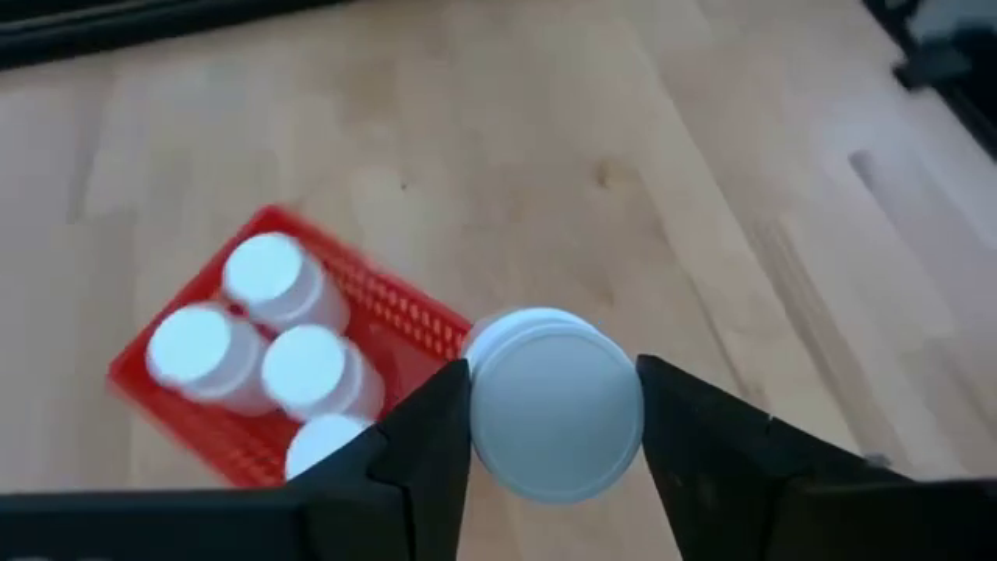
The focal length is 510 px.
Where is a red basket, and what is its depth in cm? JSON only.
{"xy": [407, 329], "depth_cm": 26.2}
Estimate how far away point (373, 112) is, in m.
0.34
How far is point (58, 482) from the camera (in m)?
0.25
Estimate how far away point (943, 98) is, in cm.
33.7
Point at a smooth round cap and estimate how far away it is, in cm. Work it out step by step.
Location: (192, 337)
Endpoints: (148, 345), (229, 345)
Apparent span = 229 − 148 = 81 px
Real span ≈ 3.1 cm
Depth = focal length × real span / apparent span = 510 × 3.1 / 81 = 19.5 cm
